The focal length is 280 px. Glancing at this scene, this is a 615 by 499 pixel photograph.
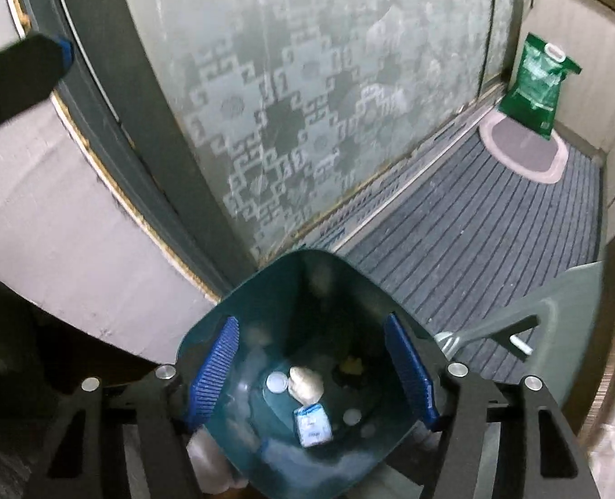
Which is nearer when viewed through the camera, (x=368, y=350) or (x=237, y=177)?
(x=237, y=177)

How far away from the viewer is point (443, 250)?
0.595m

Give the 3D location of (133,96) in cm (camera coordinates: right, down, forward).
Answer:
(-14.4, -12.5, 16.9)

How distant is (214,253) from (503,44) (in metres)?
1.341

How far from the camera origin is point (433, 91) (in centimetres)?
49.6

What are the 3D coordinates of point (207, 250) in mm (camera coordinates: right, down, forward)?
(-131, 1, 346)

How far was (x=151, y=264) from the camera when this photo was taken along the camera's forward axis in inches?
9.93

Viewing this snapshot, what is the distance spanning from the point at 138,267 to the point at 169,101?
0.162 m

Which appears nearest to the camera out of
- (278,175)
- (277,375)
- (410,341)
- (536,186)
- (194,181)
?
(410,341)

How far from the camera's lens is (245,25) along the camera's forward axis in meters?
0.194

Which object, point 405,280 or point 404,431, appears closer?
point 404,431

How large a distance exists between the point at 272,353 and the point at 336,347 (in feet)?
0.395

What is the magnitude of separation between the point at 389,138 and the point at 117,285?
0.514 meters

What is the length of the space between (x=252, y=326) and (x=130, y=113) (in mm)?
287

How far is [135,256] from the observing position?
230mm

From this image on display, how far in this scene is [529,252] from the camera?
0.551 m

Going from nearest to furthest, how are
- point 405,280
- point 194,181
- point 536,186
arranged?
point 194,181 → point 405,280 → point 536,186

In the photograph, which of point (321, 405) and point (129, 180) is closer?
point (129, 180)

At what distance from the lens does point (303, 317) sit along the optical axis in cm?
43.2

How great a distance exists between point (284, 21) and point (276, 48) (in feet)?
0.107

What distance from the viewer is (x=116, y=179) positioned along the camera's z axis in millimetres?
190

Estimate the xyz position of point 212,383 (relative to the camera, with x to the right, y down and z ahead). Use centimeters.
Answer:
(-3.2, 4.5, 8.2)

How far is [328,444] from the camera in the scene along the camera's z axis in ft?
1.298
